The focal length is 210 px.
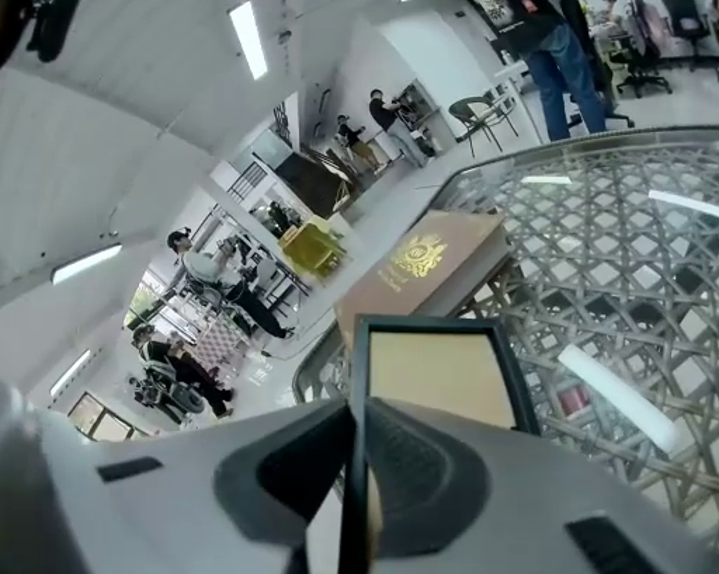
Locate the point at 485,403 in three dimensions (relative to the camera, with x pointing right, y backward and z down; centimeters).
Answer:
(7.6, -10.7, 6.9)

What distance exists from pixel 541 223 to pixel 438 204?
0.251m

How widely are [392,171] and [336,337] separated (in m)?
4.223

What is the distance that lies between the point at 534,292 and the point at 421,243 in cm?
14.3

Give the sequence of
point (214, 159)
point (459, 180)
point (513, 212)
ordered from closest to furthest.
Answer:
point (513, 212) < point (459, 180) < point (214, 159)

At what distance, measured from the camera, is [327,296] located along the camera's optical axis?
2.369 metres

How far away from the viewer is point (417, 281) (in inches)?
8.71

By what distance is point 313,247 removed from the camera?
96.39 inches

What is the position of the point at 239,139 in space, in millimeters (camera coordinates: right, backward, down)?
(-2176, -3140, -2721)

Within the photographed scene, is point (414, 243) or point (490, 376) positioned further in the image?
point (414, 243)

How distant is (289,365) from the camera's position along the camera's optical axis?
190.1 centimetres

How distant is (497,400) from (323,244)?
250.4 centimetres

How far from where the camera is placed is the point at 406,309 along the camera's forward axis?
0.670ft

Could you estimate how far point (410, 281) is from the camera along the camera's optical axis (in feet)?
0.753

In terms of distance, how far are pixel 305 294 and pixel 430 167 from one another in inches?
111.01

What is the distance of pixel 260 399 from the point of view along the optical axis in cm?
184.8

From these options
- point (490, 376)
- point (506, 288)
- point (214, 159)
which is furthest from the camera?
point (214, 159)

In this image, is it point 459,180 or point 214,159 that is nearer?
point 459,180

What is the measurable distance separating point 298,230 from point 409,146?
256.8cm

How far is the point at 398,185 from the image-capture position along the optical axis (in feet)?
11.957

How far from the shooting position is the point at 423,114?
299.7cm

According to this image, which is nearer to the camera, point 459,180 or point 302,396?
point 302,396

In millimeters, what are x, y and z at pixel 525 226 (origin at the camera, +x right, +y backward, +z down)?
(219, -235, -81)
